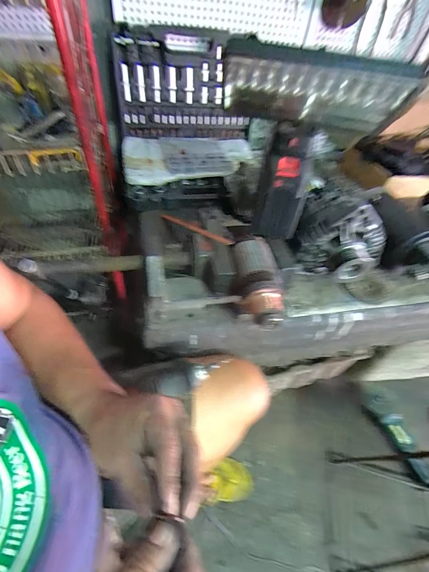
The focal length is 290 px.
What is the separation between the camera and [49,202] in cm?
97.9

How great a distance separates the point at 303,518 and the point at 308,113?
949 mm

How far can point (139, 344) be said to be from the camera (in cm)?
98.3

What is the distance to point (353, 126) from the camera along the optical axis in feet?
1.29

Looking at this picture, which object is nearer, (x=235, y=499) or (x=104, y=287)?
(x=235, y=499)

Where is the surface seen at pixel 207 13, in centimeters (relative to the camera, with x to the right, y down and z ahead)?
(-1.6, -65.7, 70.2)

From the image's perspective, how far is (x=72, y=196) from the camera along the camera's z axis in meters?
0.98

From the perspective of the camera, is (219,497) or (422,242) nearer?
(422,242)

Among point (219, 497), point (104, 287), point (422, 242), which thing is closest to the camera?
point (422, 242)

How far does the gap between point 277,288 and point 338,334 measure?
0.22 metres

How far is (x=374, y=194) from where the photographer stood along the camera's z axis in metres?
0.67

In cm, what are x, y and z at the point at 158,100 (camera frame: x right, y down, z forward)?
(-15.1, -49.7, 78.3)

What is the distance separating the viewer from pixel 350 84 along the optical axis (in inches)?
12.94

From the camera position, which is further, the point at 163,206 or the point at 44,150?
the point at 163,206

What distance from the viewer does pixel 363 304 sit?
0.57 m

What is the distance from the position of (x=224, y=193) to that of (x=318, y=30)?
0.54m

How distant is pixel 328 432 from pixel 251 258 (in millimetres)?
759

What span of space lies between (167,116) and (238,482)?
1034mm

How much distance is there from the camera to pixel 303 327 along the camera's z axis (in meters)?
0.55

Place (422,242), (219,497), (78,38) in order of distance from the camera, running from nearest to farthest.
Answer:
(422,242) → (78,38) → (219,497)

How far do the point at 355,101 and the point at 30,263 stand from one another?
498mm

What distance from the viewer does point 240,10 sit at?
699 millimetres

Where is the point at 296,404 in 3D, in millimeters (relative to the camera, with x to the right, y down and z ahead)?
(279, 401, 990)
